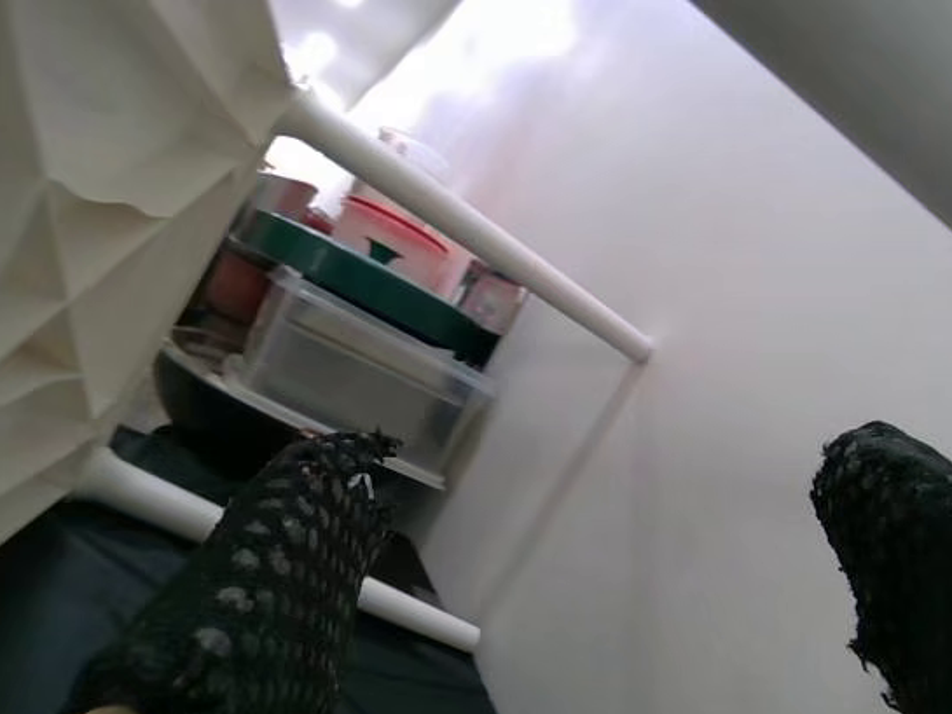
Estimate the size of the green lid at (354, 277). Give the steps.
Real span: about 34.8 cm
Edges: (248, 221), (492, 351)
Apparent span = sqrt((492 - 248)^2 + (351 - 221)^2) = 276 px
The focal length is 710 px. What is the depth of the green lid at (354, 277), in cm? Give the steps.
Distance = focal length * real span / apparent span = 710 * 34.8 / 276 = 89.5 cm
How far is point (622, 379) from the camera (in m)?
0.733
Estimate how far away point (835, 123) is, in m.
0.147
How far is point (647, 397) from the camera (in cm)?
69.3
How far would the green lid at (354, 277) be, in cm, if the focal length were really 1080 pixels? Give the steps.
Distance = focal length * real span / apparent span = 1080 * 34.8 / 276 = 136.2 cm
